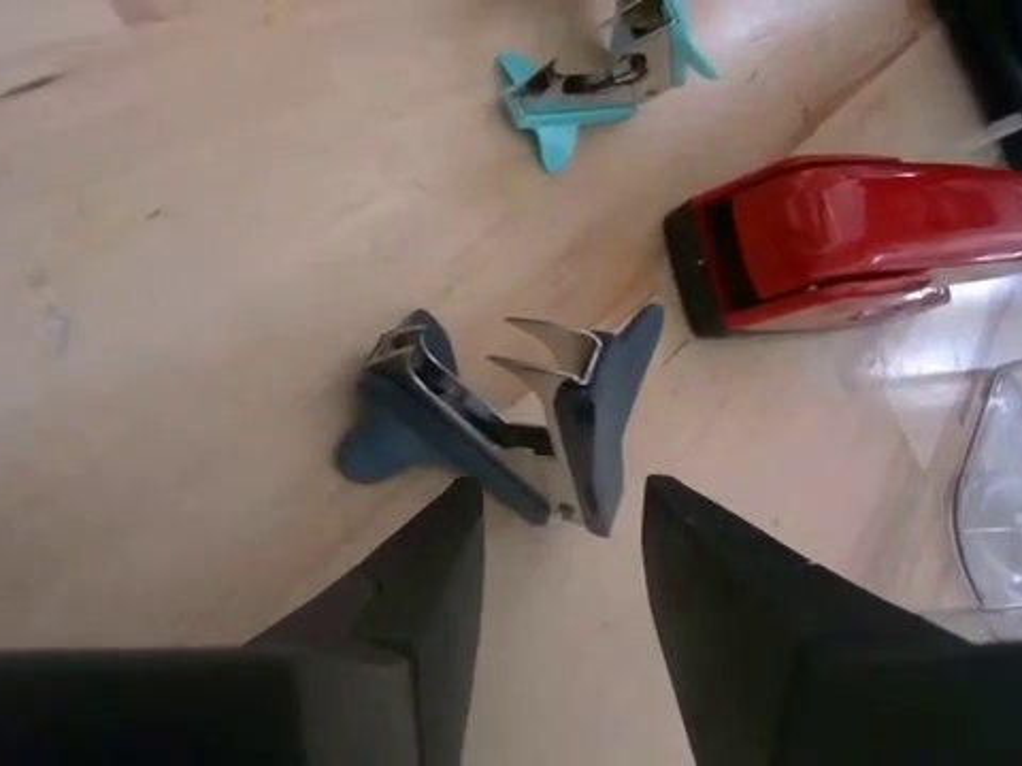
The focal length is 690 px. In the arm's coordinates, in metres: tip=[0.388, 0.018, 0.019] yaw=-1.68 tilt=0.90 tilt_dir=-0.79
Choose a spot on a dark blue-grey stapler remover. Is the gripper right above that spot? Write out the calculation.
Dark blue-grey stapler remover: pixel (448, 424)
Going straight down, the gripper lands at: (572, 506)
Error right in the picture ≈ -0.010 m
Error up in the picture ≈ 0.017 m
Picture right, in the arm's axes = (cos(yaw), sin(yaw)) = (cos(-1.68), sin(-1.68)) = (-0.109, -0.994)
Picture up, in the arm's axes = (-sin(yaw), cos(yaw)) = (0.994, -0.109)
Move = error right × picture right + error up × picture up = -0.010 × (-0.109, -0.994) + 0.017 × (0.994, -0.109) = (0.018, 0.008) m
New position = tip + move = (0.388, 0.018) + (0.018, 0.008) = (0.406, 0.026) m
Distance to move = √(0.018² + 0.008²) = 0.01970 m
Lined up (within 0.02 m)? 0.01970 < 0.02, so yes
